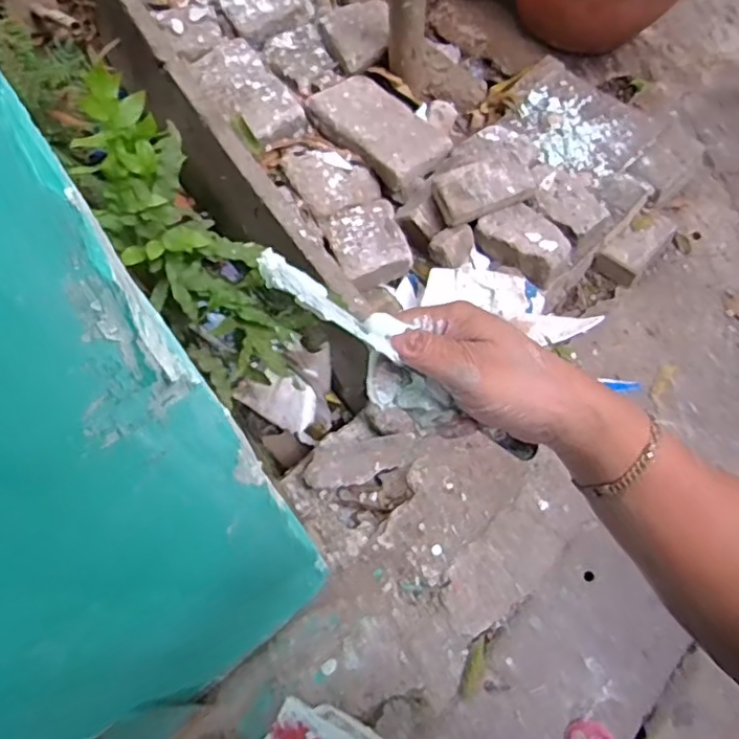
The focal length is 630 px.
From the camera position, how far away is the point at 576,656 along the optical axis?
115.5 cm

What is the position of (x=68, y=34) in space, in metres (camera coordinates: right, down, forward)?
(-0.869, -0.974, 1.819)

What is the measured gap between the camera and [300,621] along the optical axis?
3.982 ft

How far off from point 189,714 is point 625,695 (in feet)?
2.46

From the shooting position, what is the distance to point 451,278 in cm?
140.2

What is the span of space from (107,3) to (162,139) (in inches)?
36.05

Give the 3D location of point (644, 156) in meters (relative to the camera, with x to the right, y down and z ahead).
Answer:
(0.721, -0.559, 1.573)

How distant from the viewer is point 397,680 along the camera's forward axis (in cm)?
115.5

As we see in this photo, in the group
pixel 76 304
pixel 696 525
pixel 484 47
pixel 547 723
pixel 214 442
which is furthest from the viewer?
pixel 484 47

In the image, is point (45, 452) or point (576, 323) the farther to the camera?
point (576, 323)

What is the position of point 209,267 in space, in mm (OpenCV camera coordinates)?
(-292, -191, 1180)

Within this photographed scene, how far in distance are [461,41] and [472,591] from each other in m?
1.59

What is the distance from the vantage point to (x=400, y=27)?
60.30 inches

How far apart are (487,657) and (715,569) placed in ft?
2.98

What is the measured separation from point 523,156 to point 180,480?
1.31 metres

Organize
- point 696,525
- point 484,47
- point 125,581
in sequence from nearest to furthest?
point 696,525, point 125,581, point 484,47

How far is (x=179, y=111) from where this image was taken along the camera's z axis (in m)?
1.65

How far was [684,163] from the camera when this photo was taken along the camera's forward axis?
1596mm

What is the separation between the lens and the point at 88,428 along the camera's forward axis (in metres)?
0.30

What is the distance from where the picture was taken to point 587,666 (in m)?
1.15

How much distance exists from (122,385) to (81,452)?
46 mm

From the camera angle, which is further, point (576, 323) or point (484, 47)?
point (484, 47)

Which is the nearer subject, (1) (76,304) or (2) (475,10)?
(1) (76,304)
